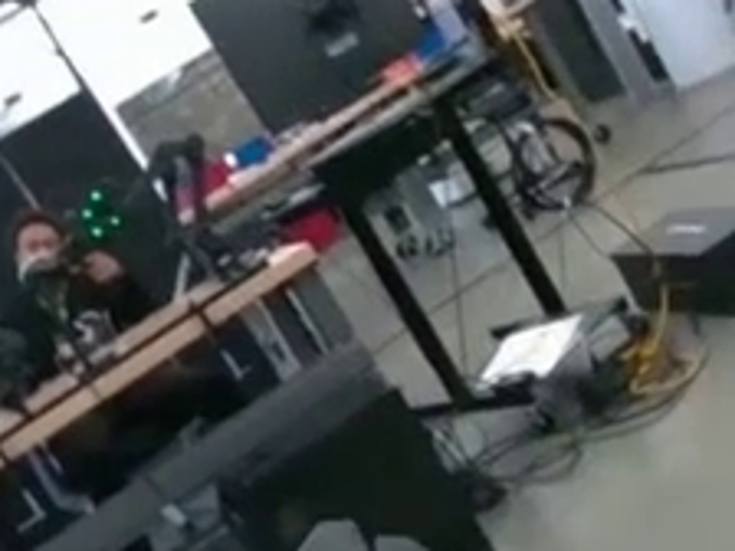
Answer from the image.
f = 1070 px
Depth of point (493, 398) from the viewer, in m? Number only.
3.055
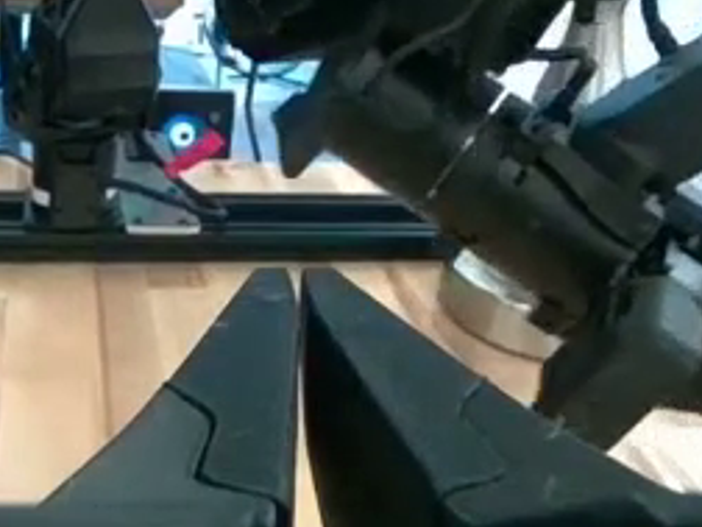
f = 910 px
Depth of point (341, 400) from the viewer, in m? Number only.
0.086
